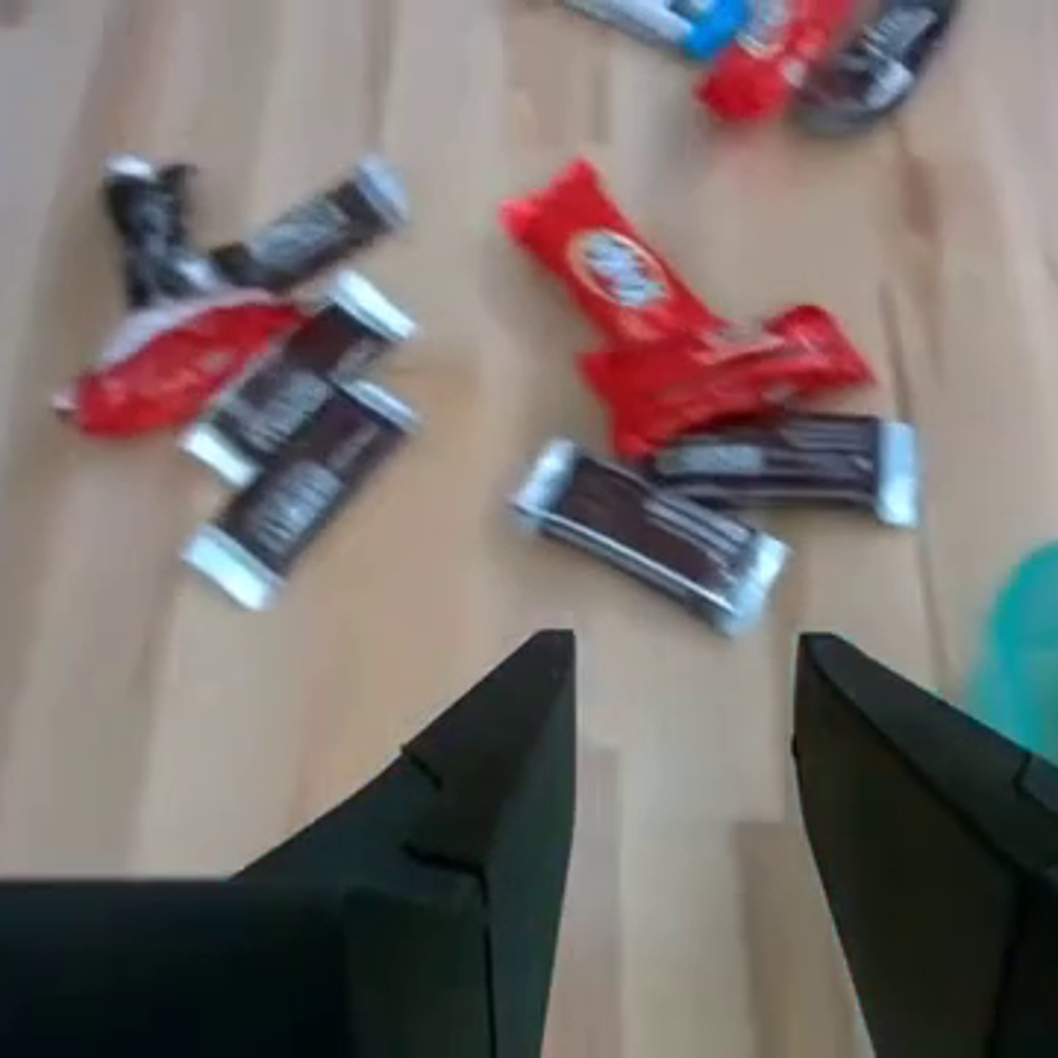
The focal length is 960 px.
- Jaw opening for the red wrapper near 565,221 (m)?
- 0.029m
